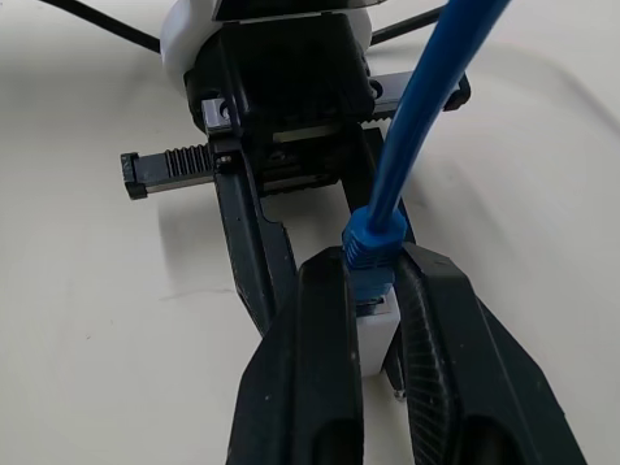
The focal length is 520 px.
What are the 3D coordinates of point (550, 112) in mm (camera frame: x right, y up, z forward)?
(103, 51, 215)

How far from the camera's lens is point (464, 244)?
0.580 ft

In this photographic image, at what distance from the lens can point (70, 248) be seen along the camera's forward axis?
0.173m

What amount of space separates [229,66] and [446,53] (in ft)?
0.261

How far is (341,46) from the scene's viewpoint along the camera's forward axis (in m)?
0.130

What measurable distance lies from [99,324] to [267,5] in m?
0.107

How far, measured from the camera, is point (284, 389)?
0.065 metres

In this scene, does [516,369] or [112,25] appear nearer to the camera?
[516,369]

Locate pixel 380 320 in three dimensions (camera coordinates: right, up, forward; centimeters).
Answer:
(1.5, -1.8, 10.9)

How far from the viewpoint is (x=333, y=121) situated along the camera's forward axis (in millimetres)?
127

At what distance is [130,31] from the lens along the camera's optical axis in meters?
0.217

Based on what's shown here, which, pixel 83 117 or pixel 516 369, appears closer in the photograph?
pixel 516 369

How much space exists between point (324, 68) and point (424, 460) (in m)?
0.092

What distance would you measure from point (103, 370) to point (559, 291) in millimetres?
143

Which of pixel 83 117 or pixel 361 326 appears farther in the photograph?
pixel 83 117

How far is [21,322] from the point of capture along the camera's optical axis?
15.7 centimetres

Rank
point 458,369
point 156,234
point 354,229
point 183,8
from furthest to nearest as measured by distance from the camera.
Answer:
point 156,234, point 183,8, point 354,229, point 458,369

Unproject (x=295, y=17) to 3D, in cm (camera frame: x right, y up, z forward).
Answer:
(-0.4, 5.5, 12.9)

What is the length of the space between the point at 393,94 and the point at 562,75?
0.131 m

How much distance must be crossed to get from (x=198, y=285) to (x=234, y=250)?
48 mm

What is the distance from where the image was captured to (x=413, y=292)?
79mm

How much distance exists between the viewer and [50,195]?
0.608ft

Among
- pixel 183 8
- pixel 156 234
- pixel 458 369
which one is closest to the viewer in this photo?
pixel 458 369
